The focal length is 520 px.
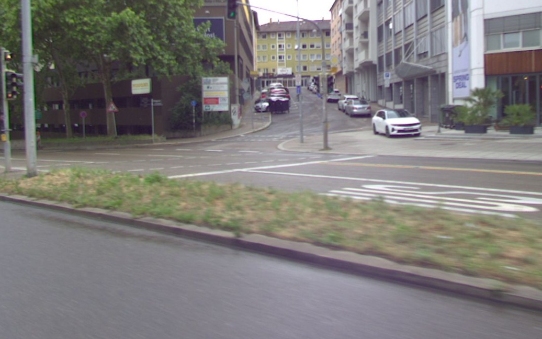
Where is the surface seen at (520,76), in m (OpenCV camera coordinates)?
(13.53, -4.85, 26.89)

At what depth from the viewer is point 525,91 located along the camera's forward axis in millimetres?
31969

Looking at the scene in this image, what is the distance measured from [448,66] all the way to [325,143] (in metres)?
12.0

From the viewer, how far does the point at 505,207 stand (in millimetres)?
7846

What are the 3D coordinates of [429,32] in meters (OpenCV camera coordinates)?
(11.76, -9.84, 37.06)

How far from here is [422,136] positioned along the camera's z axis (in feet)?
92.3

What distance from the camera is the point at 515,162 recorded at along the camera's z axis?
51.1 feet

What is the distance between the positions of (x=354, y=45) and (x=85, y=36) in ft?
133

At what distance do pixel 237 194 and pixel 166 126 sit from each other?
126 ft

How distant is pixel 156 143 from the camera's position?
1495 inches

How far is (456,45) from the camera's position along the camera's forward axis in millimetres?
31492

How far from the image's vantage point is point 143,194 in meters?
9.93

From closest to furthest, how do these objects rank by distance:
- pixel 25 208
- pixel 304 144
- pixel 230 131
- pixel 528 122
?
pixel 25 208 < pixel 528 122 < pixel 304 144 < pixel 230 131

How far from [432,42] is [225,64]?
2460 cm

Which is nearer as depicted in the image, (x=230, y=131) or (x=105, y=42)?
(x=105, y=42)

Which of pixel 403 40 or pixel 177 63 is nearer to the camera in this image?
pixel 177 63

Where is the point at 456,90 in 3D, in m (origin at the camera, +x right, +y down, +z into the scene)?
(11.82, -4.83, 31.96)

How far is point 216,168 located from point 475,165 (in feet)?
27.0

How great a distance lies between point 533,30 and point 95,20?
25.8m

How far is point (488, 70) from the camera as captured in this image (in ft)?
92.1

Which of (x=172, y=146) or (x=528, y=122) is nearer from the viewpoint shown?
(x=528, y=122)

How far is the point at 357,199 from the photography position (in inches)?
359

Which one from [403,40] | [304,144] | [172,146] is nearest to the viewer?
[304,144]
